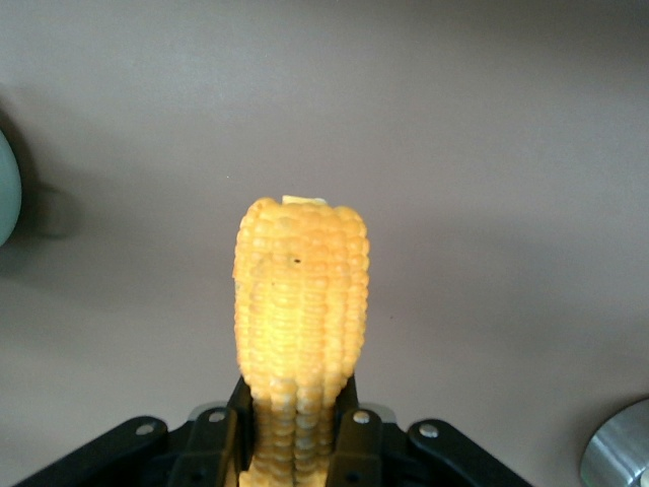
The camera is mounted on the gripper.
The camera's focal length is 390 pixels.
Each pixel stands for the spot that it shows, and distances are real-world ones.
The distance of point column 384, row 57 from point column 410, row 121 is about 0.075 meters.
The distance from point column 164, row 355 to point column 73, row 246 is 0.197 meters.
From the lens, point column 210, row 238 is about 0.511 meters away.
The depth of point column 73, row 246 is 0.533 meters.
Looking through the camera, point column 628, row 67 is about 0.415 meters away.
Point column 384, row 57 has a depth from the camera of 0.435 meters.
